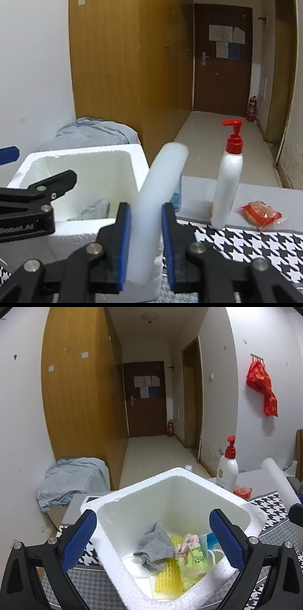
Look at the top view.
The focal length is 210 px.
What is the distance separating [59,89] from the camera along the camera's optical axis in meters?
1.397

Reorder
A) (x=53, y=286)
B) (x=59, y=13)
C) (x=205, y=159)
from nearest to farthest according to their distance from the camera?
(x=53, y=286) → (x=59, y=13) → (x=205, y=159)

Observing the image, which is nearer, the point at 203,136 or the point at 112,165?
the point at 112,165

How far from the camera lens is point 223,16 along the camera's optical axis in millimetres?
2926

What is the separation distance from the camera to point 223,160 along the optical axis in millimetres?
321

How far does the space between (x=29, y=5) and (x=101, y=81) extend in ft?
2.573

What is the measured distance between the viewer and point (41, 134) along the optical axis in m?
1.292

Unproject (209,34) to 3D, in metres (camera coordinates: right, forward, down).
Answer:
(1.038, 3.157, -2.080)

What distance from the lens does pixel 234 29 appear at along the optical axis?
9.735 feet

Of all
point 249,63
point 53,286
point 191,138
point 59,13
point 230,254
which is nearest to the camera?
point 53,286

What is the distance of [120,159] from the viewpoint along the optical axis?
0.305 m

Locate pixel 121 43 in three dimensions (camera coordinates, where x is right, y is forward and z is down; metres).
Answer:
(-0.199, 1.262, -0.732)

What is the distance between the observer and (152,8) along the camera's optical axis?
4.305ft

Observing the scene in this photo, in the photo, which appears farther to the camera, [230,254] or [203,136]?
[203,136]

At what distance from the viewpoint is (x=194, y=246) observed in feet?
0.251

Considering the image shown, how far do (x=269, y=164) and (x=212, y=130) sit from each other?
43.89 inches

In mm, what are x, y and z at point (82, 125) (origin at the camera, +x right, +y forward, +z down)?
(-541, 1556, -207)

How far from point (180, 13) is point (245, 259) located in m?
2.700

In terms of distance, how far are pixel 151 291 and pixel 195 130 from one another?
111.85 inches

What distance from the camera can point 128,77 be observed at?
1358mm

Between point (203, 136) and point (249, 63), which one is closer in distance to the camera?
point (203, 136)

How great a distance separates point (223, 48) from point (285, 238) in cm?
364.4

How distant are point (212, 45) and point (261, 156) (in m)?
2.196
